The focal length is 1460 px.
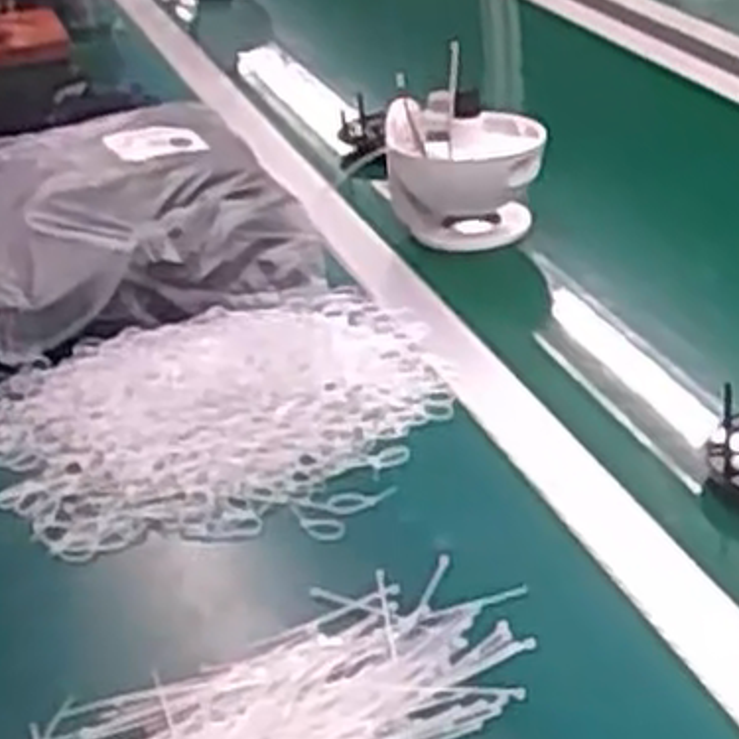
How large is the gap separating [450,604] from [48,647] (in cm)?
19.6

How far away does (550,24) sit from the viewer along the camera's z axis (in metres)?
1.649

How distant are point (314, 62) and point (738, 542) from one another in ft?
4.151

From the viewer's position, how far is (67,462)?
0.848 m

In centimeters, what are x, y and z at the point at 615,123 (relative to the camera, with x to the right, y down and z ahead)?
(26.7, -26.8, 157.0)

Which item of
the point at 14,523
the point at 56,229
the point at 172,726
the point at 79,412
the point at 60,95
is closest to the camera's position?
the point at 172,726

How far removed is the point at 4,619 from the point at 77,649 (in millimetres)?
51

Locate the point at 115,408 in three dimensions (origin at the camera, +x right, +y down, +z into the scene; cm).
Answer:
(-15.0, 2.3, 88.2)

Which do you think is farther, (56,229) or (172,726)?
(56,229)

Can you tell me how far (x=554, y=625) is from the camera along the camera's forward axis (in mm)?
679

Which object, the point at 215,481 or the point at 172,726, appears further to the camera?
the point at 215,481

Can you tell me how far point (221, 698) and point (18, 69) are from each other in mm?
991

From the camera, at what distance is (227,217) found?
100.7cm

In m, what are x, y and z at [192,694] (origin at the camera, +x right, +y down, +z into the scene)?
(-0.078, 0.143, 0.659)

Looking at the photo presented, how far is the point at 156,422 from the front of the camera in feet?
2.822

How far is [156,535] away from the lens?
0.783m

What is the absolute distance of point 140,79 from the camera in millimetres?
1447

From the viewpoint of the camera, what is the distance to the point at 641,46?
1549 mm

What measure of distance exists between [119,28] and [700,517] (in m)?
1.008

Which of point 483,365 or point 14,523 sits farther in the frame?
point 483,365

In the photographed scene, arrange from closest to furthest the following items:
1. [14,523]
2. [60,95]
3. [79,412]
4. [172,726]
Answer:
1. [172,726]
2. [14,523]
3. [79,412]
4. [60,95]

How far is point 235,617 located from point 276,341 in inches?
9.35

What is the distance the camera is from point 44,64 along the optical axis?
58.77 inches
